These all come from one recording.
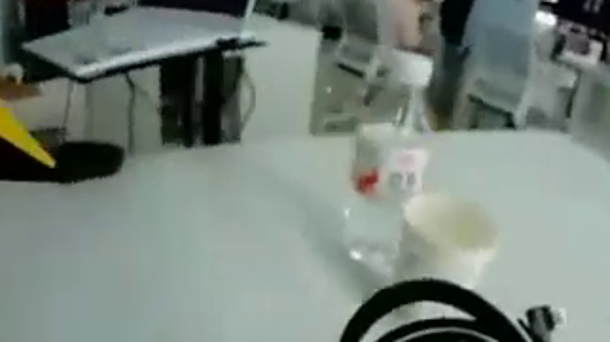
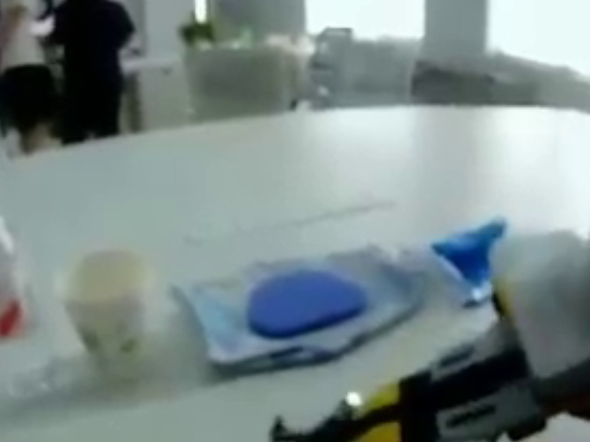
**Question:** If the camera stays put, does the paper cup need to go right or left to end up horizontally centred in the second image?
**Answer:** right

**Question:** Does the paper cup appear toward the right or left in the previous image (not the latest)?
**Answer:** right

